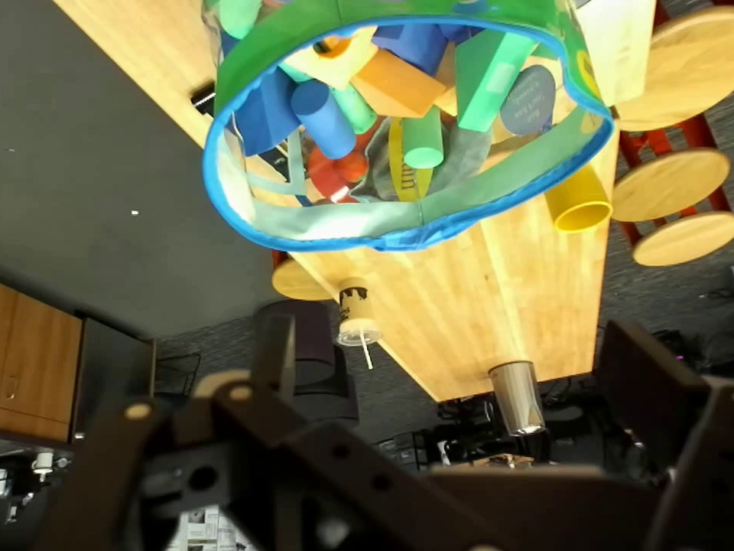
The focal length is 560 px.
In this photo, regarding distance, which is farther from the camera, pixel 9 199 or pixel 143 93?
pixel 9 199

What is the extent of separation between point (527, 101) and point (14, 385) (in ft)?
10.024

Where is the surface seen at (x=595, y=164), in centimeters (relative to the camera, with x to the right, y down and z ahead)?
(38.2, -18.6, 95.5)

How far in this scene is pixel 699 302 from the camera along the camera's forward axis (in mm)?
4961

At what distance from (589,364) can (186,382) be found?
3265mm

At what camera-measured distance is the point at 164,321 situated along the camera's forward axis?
12.099 feet

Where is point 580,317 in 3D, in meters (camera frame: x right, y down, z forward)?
(0.628, 0.123, 1.677)

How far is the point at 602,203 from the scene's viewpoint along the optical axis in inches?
35.74

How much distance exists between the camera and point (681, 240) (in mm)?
2105

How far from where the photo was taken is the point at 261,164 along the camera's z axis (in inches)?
21.31

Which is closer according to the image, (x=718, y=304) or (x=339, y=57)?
(x=339, y=57)

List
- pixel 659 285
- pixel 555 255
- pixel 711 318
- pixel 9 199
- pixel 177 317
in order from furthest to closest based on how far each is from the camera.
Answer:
pixel 711 318 → pixel 659 285 → pixel 177 317 → pixel 9 199 → pixel 555 255

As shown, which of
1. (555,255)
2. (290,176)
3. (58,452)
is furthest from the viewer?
(58,452)

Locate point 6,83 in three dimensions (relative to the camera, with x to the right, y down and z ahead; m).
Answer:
(-1.244, -0.665, 1.893)

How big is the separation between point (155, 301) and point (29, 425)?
3.162 ft

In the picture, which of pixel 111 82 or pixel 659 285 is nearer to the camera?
pixel 111 82

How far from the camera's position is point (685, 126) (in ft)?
6.016

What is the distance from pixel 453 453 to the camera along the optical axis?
19.819 ft

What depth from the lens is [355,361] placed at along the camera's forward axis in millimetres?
4420

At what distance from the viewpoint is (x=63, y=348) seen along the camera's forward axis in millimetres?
3151

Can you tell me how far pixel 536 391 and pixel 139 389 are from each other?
2.696m

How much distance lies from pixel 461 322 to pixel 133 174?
5.263ft

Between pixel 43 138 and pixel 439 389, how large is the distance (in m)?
1.827
